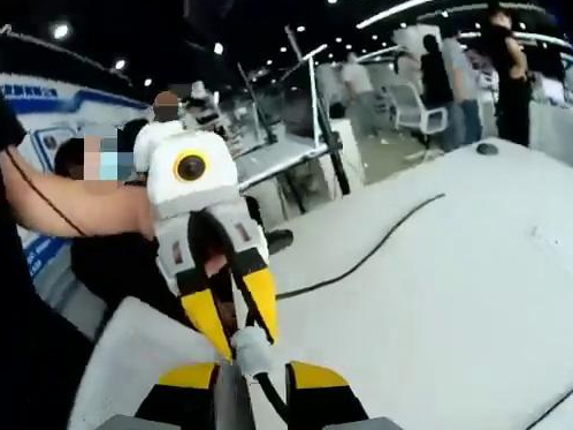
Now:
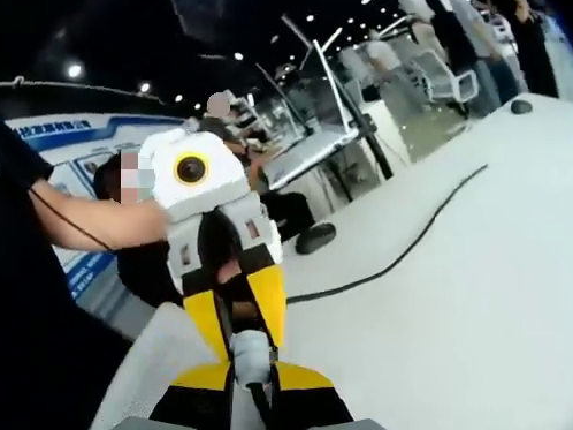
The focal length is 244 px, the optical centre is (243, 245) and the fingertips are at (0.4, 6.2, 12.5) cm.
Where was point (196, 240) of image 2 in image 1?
[185, 238]
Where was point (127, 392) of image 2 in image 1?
[100, 388]
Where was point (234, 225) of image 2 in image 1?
[223, 227]
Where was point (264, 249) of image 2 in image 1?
[255, 253]
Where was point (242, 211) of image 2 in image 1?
[231, 213]
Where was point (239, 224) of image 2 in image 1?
[229, 226]
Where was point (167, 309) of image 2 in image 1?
[131, 304]
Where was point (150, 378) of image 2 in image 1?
[119, 375]
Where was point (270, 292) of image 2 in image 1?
[264, 294]
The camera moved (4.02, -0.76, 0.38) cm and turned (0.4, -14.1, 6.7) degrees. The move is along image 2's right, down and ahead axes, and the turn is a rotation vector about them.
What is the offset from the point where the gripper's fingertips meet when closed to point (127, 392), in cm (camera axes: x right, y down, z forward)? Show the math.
Match in image 1: (100, 388)
Lens distortion: too large to triangulate
Estimated depth: about 23.8 cm
Right of the camera: about -14.5 cm
Down from the camera: about 18.2 cm
Offset = (right, down, depth) - fingertips = (-14.5, 18.2, 23.8) - (0.4, 6.2, 12.5) = (-14.9, 12.0, 11.3) cm
Between the fingers? no
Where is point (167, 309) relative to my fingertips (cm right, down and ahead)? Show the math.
Match in image 1: (131, 304)
Lens distortion: too large to triangulate
Estimated depth: about 35.0 cm
Right of the camera: about -11.6 cm
Down from the camera: about 9.7 cm
Offset = (right, down, depth) - fingertips = (-11.6, 9.7, 35.0) - (0.4, 6.2, 12.5) = (-12.0, 3.5, 22.5) cm
Between the fingers? no
